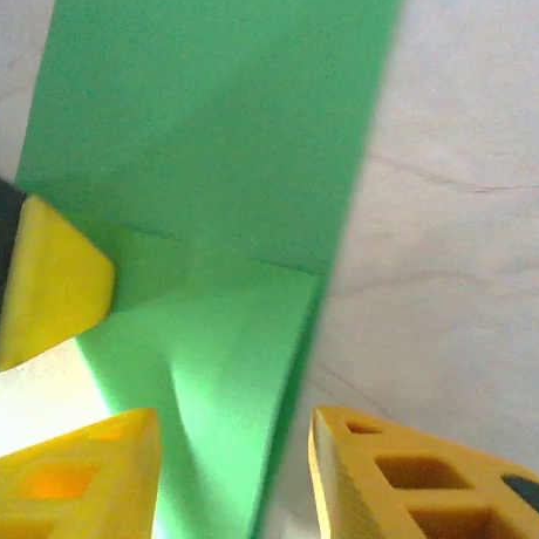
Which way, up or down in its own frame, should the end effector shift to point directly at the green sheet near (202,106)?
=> Up.
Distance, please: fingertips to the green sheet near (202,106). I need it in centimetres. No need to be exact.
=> 8 cm.
